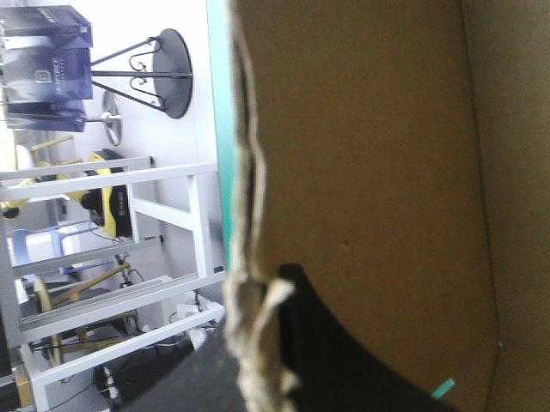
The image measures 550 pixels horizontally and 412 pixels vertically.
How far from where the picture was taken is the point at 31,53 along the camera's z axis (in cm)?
308.6

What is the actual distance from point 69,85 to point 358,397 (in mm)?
3591

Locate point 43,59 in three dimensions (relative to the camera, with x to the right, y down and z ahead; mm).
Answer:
(-1654, -912, 3117)

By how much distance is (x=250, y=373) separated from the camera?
0.07m

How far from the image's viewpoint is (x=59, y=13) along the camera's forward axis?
3077mm

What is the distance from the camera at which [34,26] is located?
119.73 inches

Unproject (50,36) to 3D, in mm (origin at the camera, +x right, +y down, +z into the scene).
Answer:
(-1587, -1070, 3085)

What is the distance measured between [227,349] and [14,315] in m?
2.80

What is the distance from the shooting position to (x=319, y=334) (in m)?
0.08

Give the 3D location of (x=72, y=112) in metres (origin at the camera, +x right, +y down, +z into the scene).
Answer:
(-1.516, -0.559, 3.269)

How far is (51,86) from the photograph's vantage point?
3.18m

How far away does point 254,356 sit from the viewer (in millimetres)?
74

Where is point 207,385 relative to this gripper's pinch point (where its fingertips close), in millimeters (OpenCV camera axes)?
(-11, -1, -55)

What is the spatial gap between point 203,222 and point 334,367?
299.9 centimetres

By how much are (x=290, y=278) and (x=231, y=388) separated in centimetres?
4.4

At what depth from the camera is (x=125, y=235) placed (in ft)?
14.24

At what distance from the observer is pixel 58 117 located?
3240mm

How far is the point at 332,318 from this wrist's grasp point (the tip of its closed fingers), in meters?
0.04

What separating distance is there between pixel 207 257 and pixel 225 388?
3117 millimetres
